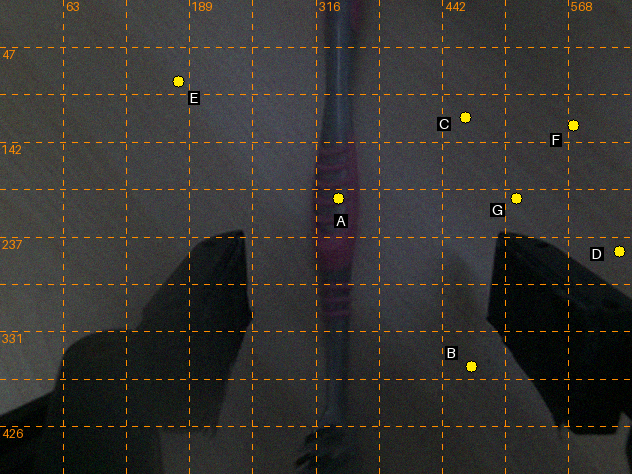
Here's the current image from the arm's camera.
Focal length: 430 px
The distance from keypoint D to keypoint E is 14.0 centimetres.
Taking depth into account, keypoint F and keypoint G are 2.9 centimetres apart.
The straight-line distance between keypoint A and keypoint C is 4.7 centimetres.
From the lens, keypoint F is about 12.5 centimetres away.
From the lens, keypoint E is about 13.4 centimetres away.
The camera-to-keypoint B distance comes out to 11.4 centimetres.
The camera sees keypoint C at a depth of 12.7 centimetres.
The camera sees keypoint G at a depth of 12.2 centimetres.
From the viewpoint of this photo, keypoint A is 11.8 centimetres away.
